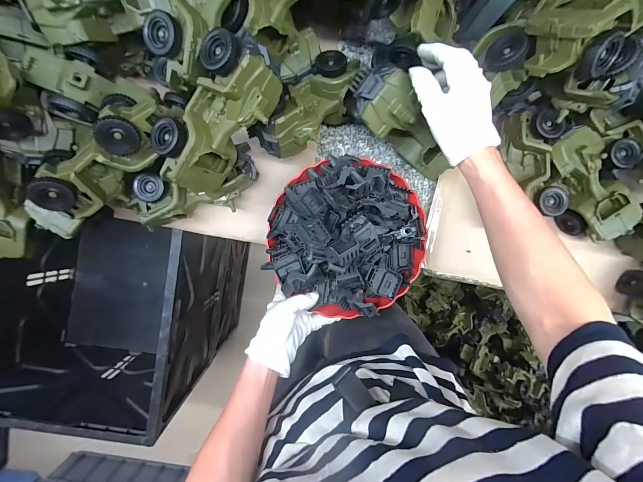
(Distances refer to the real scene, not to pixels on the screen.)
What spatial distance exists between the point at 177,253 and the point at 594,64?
25.08 inches

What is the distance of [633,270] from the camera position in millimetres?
513

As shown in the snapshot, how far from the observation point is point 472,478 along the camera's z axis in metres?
0.18

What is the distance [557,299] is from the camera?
0.948 feet

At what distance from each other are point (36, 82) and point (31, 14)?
0.234 ft

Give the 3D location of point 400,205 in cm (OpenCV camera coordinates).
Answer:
(12.2, -5.4, 45.8)

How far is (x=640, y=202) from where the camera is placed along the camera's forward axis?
46.0 centimetres

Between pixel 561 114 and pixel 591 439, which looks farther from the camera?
pixel 561 114

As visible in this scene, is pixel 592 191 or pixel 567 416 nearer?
pixel 567 416

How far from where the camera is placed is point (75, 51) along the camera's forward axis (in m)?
0.37

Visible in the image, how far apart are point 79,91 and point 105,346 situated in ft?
2.51

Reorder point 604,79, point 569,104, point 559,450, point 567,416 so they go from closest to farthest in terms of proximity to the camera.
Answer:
point 559,450
point 567,416
point 604,79
point 569,104

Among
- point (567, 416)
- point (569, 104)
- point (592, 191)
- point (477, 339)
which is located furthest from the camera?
point (477, 339)

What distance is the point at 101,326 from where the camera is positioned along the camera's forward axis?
2.803 ft

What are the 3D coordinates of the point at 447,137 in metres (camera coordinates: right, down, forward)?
(0.149, -0.122, 0.350)

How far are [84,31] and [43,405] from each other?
0.68 m

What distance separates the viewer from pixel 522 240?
1.018 ft

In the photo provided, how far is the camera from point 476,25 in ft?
1.33

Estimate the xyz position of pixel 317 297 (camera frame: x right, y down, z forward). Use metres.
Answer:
(-0.006, 0.088, 0.459)

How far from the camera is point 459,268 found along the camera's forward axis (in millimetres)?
514

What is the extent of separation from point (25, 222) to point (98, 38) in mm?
304

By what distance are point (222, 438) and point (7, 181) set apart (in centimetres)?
47.6
